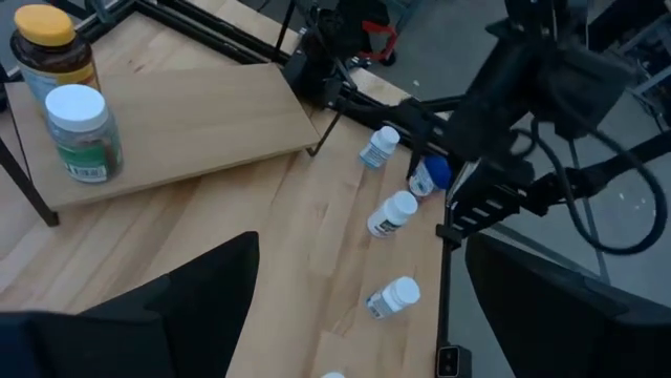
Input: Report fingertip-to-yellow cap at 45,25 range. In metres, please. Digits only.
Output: 0.444
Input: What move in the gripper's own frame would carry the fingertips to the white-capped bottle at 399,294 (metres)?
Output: right 0.076 / down 0.243 / forward 0.305
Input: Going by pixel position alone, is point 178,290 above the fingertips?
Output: no
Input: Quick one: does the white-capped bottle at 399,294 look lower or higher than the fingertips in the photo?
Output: lower
